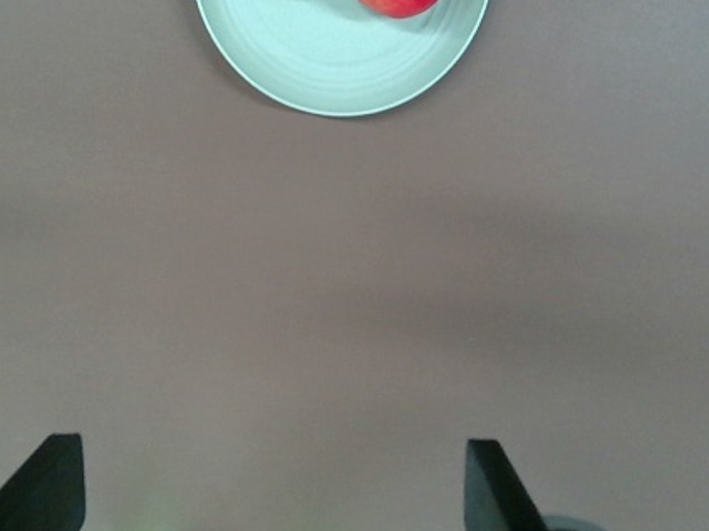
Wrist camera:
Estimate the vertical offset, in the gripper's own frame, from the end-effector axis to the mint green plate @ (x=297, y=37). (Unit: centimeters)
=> up: 16.0 centimeters
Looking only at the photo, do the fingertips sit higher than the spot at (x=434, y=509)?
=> yes
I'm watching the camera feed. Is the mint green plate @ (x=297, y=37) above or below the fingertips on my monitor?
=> above
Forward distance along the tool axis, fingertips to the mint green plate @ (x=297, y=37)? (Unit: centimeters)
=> 37.0 centimeters
